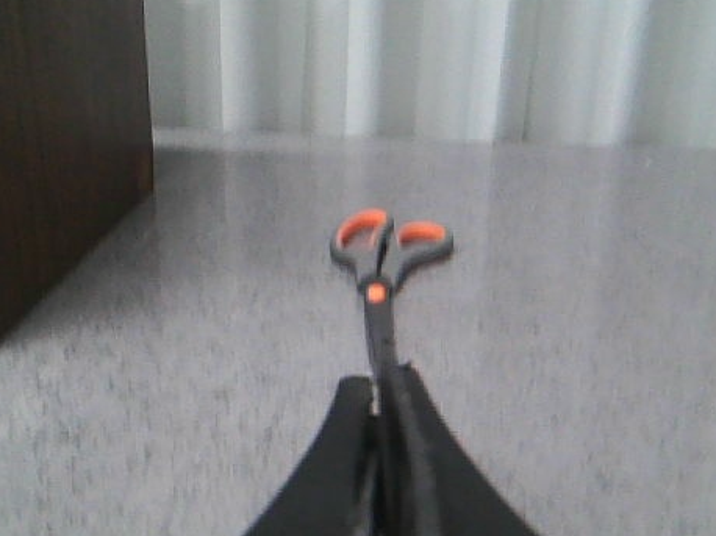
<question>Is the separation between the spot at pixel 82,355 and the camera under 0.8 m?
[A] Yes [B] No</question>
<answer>[A]</answer>
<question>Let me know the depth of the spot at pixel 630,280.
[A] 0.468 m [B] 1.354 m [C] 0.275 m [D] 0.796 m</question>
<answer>[A]</answer>
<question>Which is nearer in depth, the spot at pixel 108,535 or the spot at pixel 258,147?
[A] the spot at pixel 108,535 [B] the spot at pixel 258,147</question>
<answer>[A]</answer>
